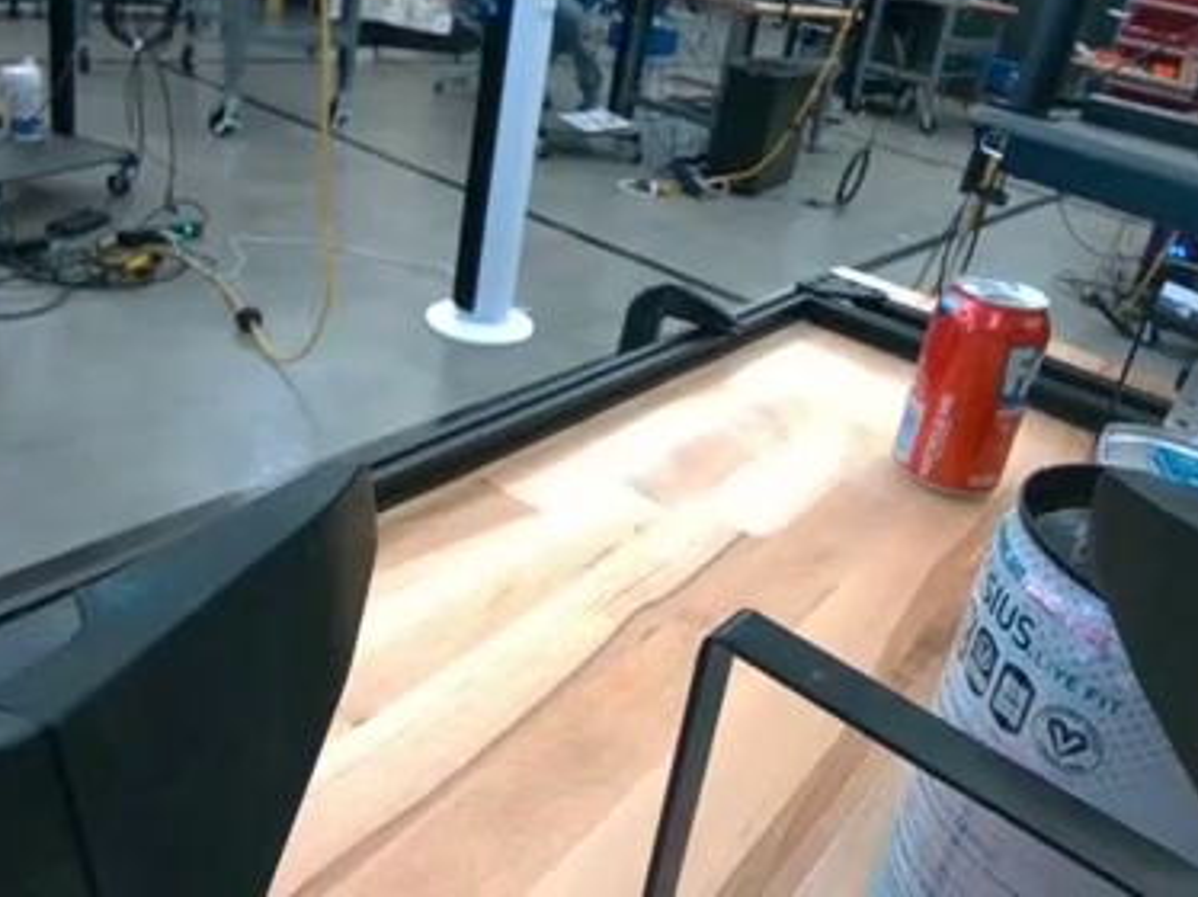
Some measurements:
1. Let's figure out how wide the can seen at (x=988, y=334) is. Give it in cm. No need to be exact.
6
